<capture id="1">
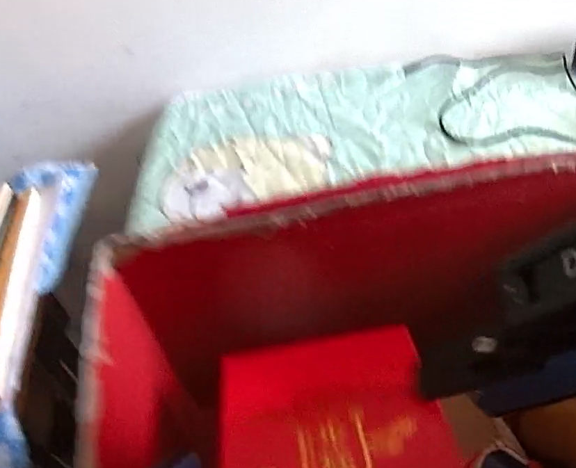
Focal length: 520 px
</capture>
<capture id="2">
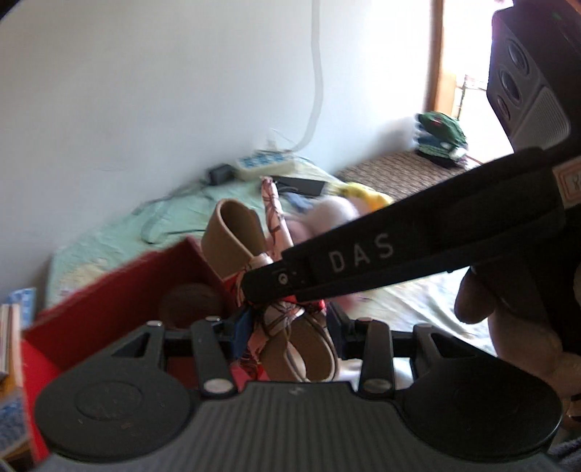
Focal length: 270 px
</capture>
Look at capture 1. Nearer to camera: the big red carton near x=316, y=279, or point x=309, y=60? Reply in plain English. Checking the big red carton near x=316, y=279 against point x=309, y=60, the one with less depth is the big red carton near x=316, y=279.
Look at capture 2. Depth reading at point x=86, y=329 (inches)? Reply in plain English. As far as I can tell, point x=86, y=329 is 10.3 inches from the camera.
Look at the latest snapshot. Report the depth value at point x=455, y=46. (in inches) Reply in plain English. As far as I can tell, point x=455, y=46 is 39.5 inches from the camera.
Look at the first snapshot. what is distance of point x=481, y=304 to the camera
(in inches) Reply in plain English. The estimated depth of point x=481, y=304 from the camera is 9.8 inches.
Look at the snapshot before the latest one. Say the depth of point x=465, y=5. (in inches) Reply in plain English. In camera coordinates, point x=465, y=5 has a depth of 21.1 inches.
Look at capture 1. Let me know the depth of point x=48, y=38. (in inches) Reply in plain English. The distance from the camera to point x=48, y=38 is 20.2 inches.
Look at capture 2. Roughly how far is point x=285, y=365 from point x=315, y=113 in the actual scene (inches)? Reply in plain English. distance from point x=285, y=365 to point x=315, y=113 is roughly 33.7 inches
